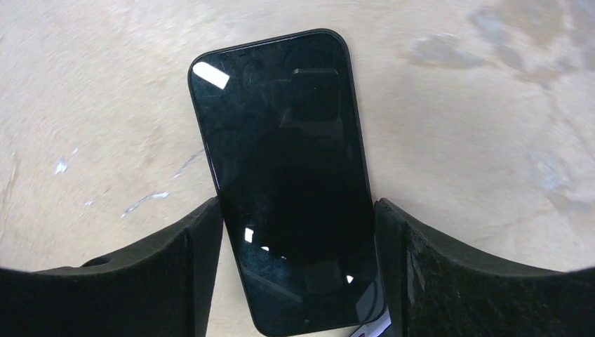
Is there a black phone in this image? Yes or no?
yes
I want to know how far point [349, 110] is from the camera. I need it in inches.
5.4 in.
